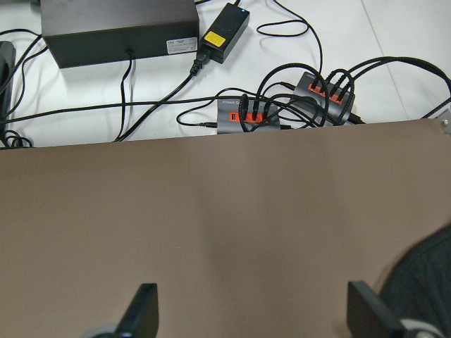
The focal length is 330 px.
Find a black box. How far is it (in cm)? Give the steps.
Pixel: (85, 32)
Edge pixels: (42, 34), (198, 34)
Apparent size = 198 - 42 = 156 px
Physical size ~ 20.9 cm
Depth = focal length * physical size / apparent size = 330 * 20.9 / 156 = 44.2 cm
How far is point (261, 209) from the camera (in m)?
0.370
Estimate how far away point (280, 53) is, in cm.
54.9
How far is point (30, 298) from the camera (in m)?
0.307
